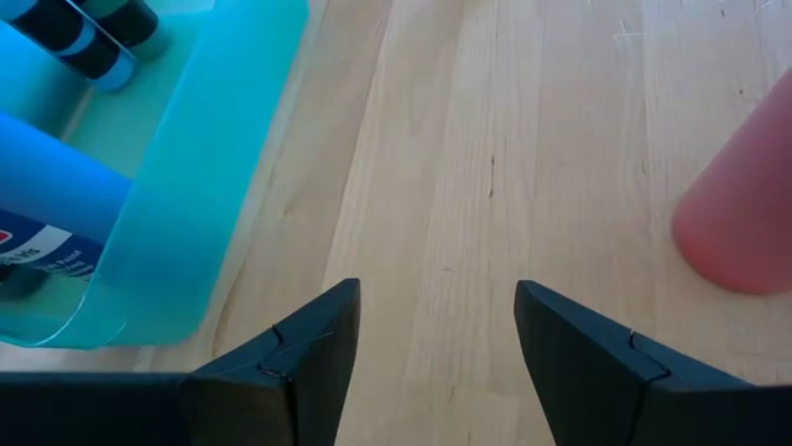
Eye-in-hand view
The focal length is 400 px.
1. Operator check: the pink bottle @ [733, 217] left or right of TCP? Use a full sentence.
Relative to the end effector, the pink bottle @ [733, 217] falls on the right.
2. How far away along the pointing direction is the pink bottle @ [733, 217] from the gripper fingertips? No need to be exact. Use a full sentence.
For the fingertips to be even with the pink bottle @ [733, 217], the arm must advance 0.02 m.
